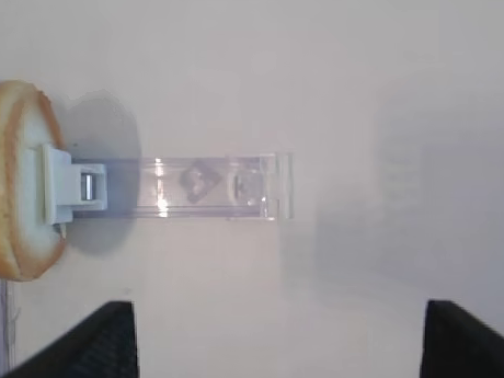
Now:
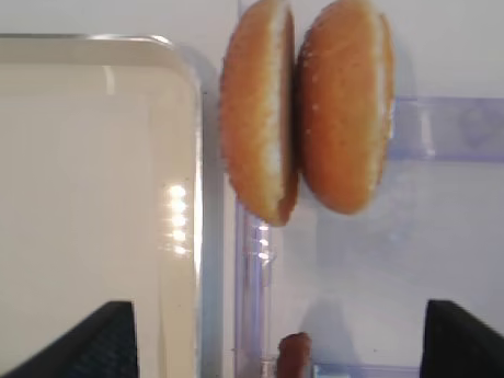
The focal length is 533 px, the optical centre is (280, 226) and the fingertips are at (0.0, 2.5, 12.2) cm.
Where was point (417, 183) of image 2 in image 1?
[147, 238]
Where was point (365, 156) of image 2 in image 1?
out of view
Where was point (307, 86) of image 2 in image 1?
out of view
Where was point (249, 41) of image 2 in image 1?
out of view
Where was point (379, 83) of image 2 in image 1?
out of view
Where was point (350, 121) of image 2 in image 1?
out of view
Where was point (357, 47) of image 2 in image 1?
out of view
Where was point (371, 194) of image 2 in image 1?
[13, 265]
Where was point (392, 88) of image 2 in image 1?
[10, 171]
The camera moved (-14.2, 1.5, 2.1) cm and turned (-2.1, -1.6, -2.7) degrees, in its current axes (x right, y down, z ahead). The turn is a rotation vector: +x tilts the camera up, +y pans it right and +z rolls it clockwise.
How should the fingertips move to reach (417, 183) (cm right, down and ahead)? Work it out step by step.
Same point in image 1: (147, 238)
Lens distortion: small
Corrected for the turn = (147, 238) rotated by (2.1, 1.6, 2.7) degrees = (163, 213)
Disparity in x = 163 - 417 = -254 px
Pixels from centre = 163 - 280 = -117 px
Depth = (focal length * move right - pixels from centre * move ahead) / disparity = (533 * (-14.2) - (-117) * 2.1) / (-254) = (-7568.6 - (-245.7)) / (-254) = -7322.9 / (-254) = 28.8 cm
Right of the camera = (x - centre x) * depth / focal length = (417 - 280) * 28.8 / 533 = 7.4 cm
Down from the camera = (y - centre y) * depth / focal length = (183 - 226) * 28.8 / 533 = -2.3 cm
From the fingertips = (right, down, depth) - fingertips = (7.4, -2.3, 28.8) - (0.0, 2.5, 12.2) = (7.4, -4.8, 16.6) cm
Between the fingers? no
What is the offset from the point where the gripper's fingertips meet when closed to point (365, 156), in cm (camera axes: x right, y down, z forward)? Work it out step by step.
Same point in image 1: out of view, so can't triangulate
Depth by eye ≈ 19.9 cm
Right of the camera = (x - centre x) * depth / focal length = (365 - 280) * 19.9 / 533 = 3.2 cm
Down from the camera = (y - centre y) * depth / focal length = (156 - 226) * 19.9 / 533 = -2.6 cm
From the fingertips = (right, down, depth) - fingertips = (3.2, -2.6, 19.9) - (0.0, 2.5, 12.2) = (3.2, -5.1, 7.7) cm
Between the fingers? no
